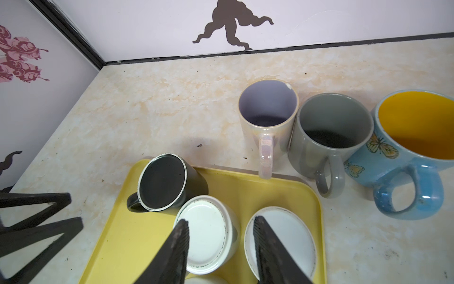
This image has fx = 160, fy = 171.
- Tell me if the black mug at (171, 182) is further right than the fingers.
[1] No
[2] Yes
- 1
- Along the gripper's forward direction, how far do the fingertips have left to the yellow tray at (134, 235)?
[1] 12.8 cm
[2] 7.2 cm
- 1
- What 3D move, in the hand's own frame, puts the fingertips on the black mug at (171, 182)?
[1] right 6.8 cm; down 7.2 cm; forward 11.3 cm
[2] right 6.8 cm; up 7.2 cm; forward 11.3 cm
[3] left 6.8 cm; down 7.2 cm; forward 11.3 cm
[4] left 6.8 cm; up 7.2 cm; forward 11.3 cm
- 3
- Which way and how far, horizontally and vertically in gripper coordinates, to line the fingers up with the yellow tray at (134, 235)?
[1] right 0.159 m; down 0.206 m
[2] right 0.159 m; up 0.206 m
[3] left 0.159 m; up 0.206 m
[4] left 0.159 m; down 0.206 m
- 4
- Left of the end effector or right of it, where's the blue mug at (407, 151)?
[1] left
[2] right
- 2
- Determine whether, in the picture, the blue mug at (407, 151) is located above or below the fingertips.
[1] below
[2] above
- 2
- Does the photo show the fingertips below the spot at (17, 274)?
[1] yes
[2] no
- 2
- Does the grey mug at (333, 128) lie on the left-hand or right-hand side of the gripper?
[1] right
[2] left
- 1
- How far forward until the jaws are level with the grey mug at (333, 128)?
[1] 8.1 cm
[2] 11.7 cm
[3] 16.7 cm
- 3
